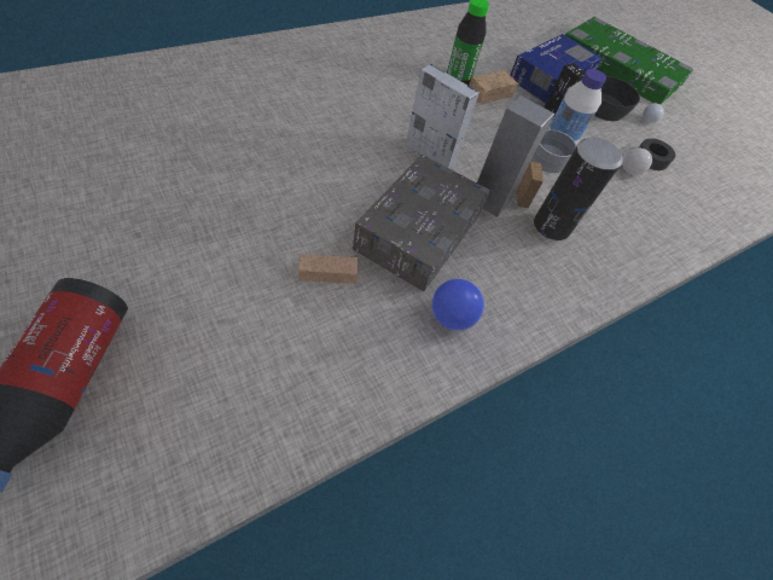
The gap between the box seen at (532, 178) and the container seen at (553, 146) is 58 millimetres.
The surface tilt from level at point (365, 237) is 89 deg.
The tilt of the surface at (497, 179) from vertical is 0 deg.
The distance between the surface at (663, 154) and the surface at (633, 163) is 96 millimetres.
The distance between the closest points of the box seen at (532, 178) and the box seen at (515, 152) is 13 millimetres.
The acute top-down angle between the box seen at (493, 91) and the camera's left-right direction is 29 deg.
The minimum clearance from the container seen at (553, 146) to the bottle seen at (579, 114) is 9 millimetres.
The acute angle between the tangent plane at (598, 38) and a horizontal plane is 0 deg.
